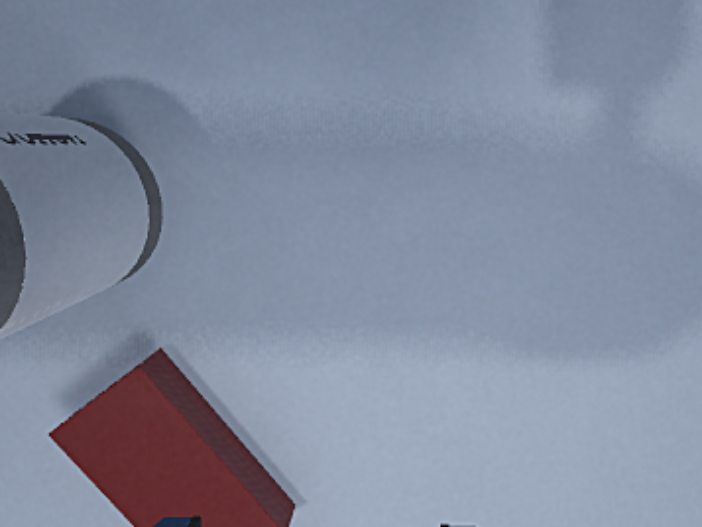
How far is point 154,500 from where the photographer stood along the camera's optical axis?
0.272m

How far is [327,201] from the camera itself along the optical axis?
27.1 centimetres

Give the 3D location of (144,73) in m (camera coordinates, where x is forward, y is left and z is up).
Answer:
(0.269, 0.076, 0.070)

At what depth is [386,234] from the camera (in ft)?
0.891

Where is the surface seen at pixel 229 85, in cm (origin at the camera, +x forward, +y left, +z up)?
(26.7, 4.5, 6.6)

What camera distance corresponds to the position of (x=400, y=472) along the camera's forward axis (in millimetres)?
288

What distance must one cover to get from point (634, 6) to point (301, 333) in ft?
0.576

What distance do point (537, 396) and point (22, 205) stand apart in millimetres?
201

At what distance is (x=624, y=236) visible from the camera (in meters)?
0.264

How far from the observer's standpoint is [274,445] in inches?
11.44

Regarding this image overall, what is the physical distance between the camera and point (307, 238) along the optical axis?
274 mm

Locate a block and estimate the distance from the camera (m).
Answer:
(175, 465), 0.268 m

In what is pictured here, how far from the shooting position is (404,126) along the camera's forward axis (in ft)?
0.867
